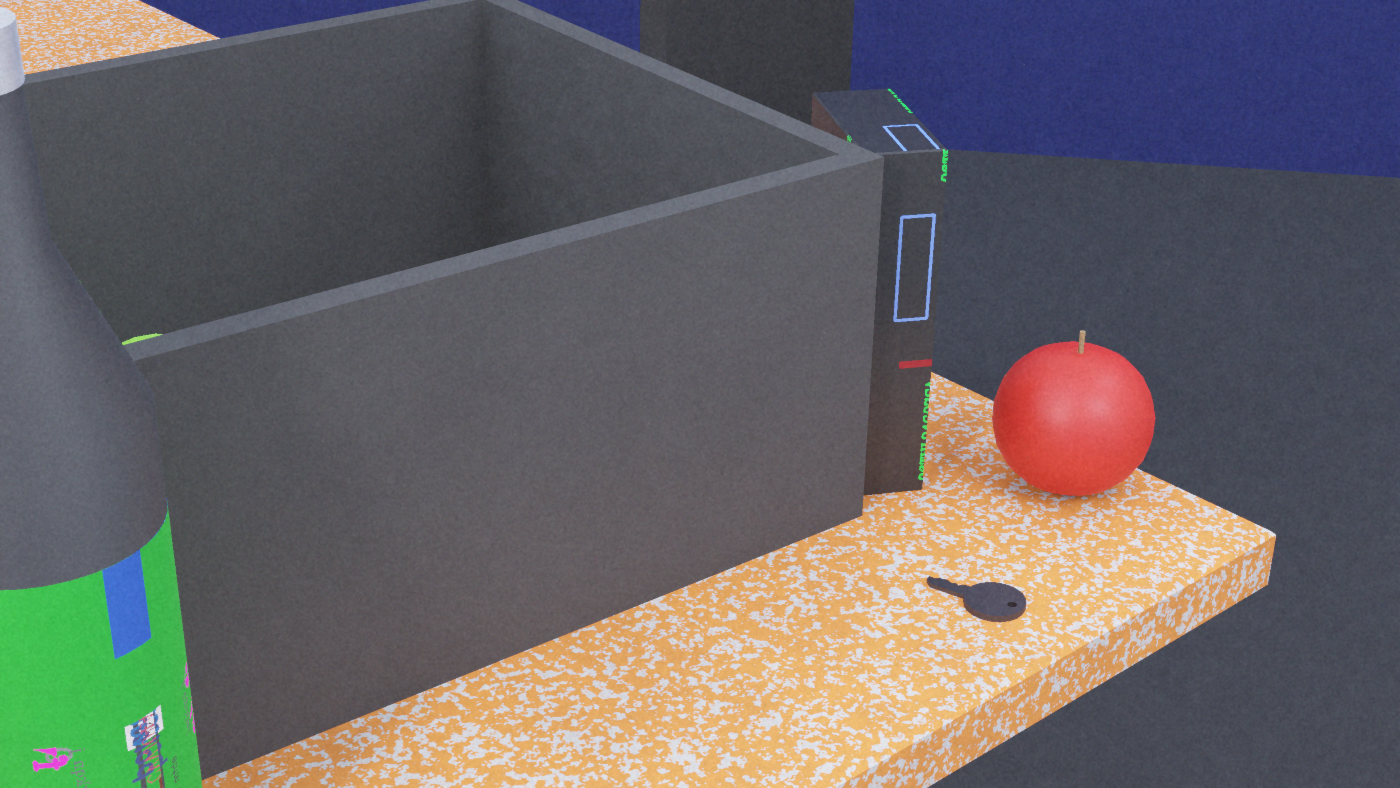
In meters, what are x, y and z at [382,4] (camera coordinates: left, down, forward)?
(0.561, -0.688, 3.522)

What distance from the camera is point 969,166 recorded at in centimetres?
342.2

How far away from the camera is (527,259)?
2.364 feet

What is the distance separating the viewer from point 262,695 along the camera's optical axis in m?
0.72

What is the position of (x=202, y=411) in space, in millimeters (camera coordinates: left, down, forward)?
(165, 6, 661)

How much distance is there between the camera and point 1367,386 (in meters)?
2.70

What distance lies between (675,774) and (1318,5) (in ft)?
9.43

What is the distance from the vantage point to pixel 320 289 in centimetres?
101.4

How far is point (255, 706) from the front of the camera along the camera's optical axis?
0.72 m

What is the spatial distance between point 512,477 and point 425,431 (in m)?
0.05

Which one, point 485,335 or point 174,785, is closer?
point 174,785

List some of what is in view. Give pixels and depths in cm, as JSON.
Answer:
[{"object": "key", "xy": [985, 599], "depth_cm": 82.7}]

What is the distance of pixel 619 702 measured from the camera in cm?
76.4

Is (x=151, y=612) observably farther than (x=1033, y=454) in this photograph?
No

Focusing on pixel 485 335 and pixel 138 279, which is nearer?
pixel 485 335

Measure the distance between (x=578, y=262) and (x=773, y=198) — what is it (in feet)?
0.30

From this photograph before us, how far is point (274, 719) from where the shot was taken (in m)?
0.73

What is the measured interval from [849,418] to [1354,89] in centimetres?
274.3
